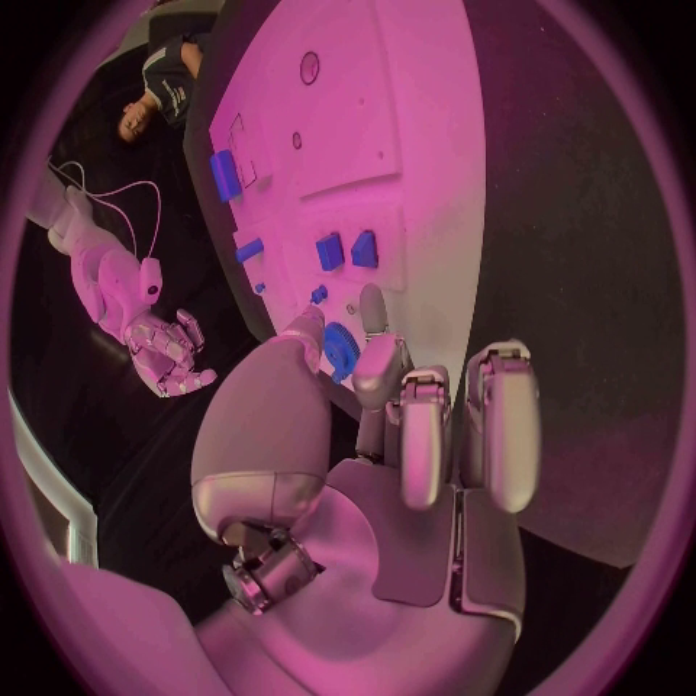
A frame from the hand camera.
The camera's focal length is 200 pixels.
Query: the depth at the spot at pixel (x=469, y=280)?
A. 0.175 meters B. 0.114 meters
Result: B
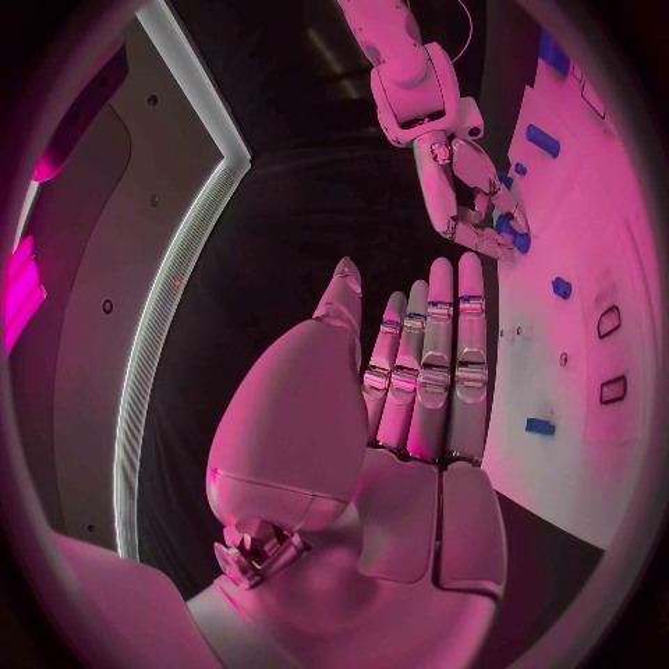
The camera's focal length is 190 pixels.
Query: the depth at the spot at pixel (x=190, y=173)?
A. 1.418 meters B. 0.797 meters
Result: B
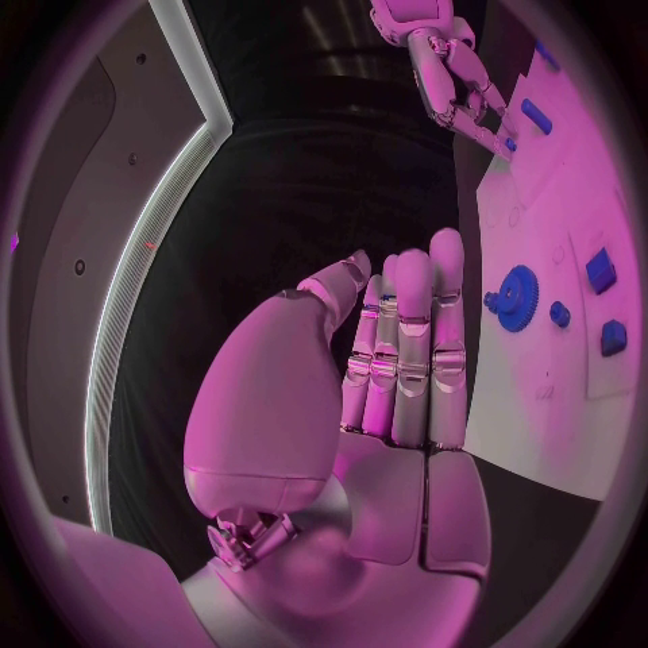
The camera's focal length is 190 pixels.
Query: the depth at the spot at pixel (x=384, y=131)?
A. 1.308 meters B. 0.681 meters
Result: B
